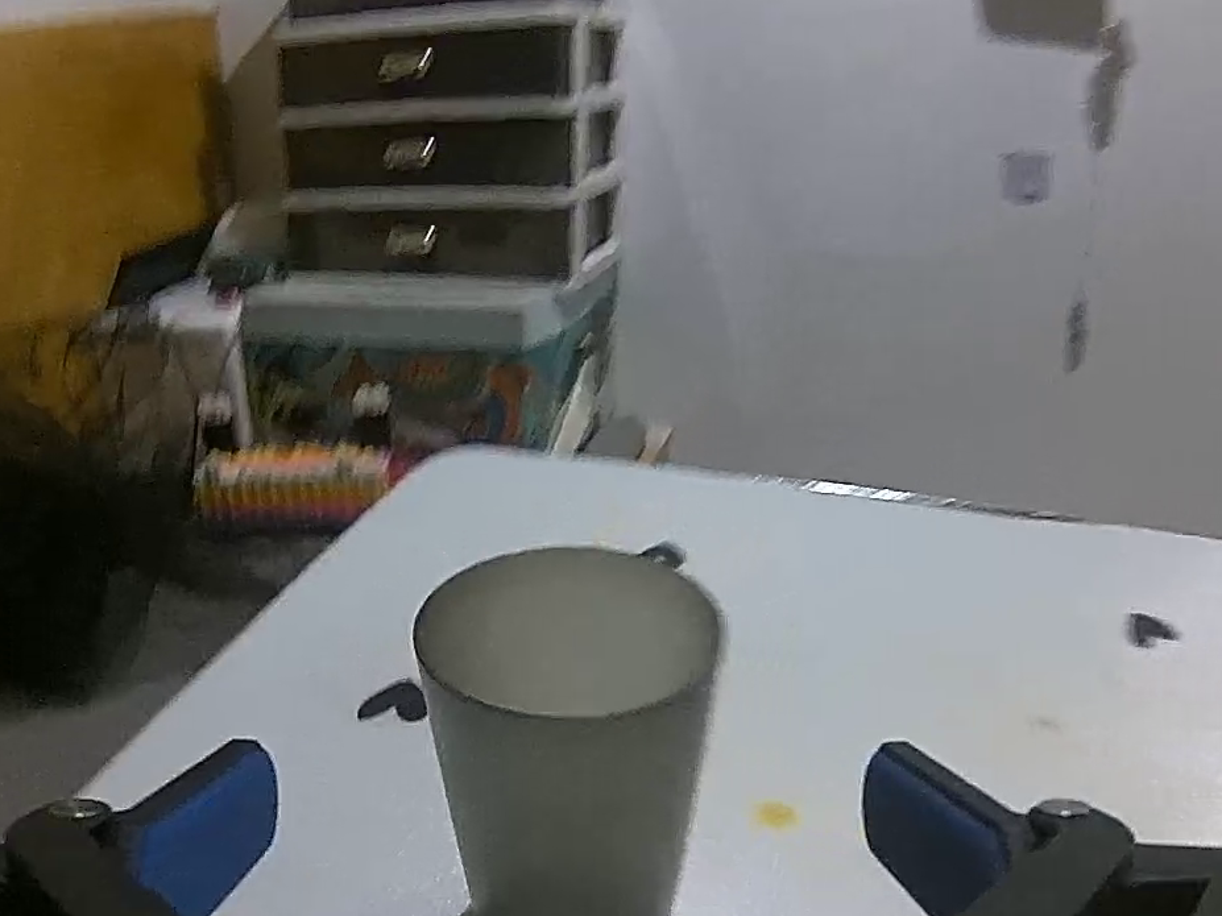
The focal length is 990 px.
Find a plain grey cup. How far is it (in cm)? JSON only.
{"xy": [568, 671], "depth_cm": 27.6}
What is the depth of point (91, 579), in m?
0.742
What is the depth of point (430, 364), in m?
0.947
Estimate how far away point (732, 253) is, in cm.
111.3
